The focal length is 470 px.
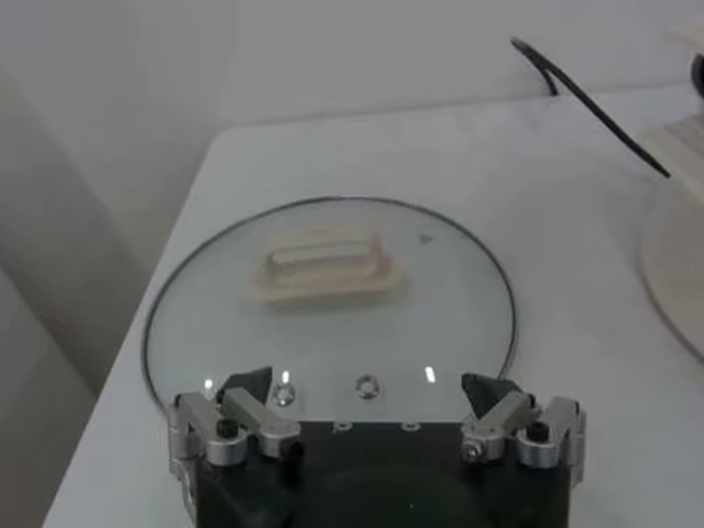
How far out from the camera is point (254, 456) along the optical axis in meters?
0.148

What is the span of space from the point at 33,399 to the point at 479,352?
1.934ft

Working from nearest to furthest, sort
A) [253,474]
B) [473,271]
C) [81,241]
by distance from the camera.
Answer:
1. [253,474]
2. [473,271]
3. [81,241]

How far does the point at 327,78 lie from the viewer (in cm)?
58.0

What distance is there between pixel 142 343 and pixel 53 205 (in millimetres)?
452

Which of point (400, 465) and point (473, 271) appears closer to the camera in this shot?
point (400, 465)

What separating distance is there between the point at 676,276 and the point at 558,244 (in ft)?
0.314

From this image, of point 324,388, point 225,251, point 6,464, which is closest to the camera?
point 324,388

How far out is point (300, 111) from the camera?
60.4 cm

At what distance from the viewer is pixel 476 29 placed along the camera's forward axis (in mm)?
555

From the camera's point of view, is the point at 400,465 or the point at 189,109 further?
the point at 189,109

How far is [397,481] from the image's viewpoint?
136 millimetres

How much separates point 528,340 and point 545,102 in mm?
389

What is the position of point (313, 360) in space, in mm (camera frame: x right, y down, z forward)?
(-26, 65, 317)

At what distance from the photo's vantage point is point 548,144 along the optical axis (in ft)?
1.685

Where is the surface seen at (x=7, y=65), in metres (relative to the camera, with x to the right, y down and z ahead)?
(-0.405, -0.233, 0.543)

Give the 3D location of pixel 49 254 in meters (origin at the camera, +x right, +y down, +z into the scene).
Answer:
(-0.472, -0.014, 0.723)

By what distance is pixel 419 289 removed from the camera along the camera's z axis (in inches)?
14.10

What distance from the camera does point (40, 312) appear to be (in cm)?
79.5

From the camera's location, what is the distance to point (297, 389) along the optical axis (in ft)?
0.990

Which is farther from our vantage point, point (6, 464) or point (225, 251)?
point (6, 464)

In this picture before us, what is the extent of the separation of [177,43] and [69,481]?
0.468 meters

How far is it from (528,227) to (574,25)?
0.313 m
